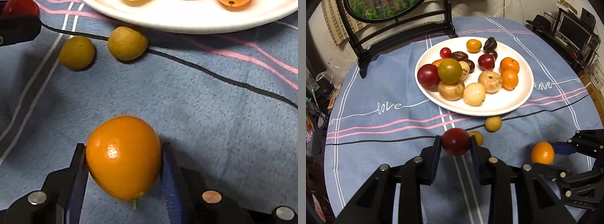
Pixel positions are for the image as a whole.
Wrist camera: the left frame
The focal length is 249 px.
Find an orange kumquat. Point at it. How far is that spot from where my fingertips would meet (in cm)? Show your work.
Where the fingertips would meet: pixel (127, 156), depth ≈ 12.9 cm
Orange kumquat: pixel (123, 157), depth ≈ 10.2 cm
Forward = object depth − fingertip depth = 10.2 − 12.9 = -2.7 cm
Right of the fingertips ≈ -0.2 cm
Down from the fingertips ≈ -0.7 cm
Total distance = √(forward² + right² + down²) = √((-2.7)² + (-0.2)² + (-0.7)²) = 2.8 cm
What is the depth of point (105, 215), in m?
0.142
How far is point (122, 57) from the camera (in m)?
0.178
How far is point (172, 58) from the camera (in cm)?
17.8
